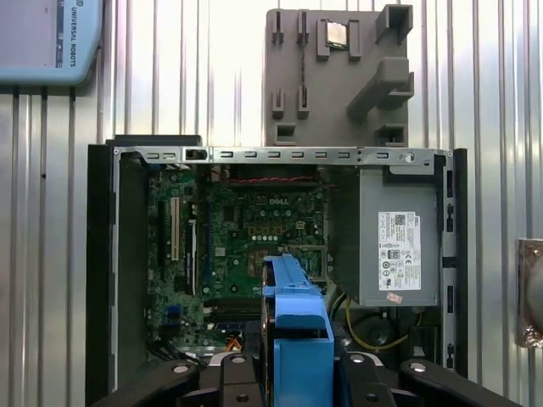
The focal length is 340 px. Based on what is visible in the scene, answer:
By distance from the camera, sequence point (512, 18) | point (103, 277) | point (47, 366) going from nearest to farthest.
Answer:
point (103, 277), point (47, 366), point (512, 18)

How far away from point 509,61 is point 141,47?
0.55 metres

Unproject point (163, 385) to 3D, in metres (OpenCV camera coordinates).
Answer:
(-0.031, 0.052, 0.097)

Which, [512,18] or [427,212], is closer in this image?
[427,212]

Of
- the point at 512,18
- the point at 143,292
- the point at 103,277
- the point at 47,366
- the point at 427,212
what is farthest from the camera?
the point at 512,18

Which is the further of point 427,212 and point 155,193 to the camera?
point 155,193

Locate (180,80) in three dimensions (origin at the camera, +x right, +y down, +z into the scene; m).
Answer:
(-0.131, -0.186, 0.489)

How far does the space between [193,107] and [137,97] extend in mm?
82

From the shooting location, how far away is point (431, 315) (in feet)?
1.15

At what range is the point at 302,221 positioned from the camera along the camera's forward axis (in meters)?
0.46

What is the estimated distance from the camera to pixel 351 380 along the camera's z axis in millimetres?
101

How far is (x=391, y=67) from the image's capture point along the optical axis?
34.9 cm

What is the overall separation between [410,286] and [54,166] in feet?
1.62

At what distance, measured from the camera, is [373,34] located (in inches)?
19.30

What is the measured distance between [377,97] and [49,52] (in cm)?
43.8

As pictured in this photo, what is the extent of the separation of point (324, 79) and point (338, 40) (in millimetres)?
58

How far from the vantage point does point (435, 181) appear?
33.1 centimetres

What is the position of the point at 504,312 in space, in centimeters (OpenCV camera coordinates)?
(35.0, 15.5, 49.6)

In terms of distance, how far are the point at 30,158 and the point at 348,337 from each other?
1.713ft

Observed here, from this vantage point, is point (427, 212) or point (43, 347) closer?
point (427, 212)

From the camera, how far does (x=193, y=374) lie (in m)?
0.10

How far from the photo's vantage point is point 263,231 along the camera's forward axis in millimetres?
464

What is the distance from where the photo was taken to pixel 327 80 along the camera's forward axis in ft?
1.60
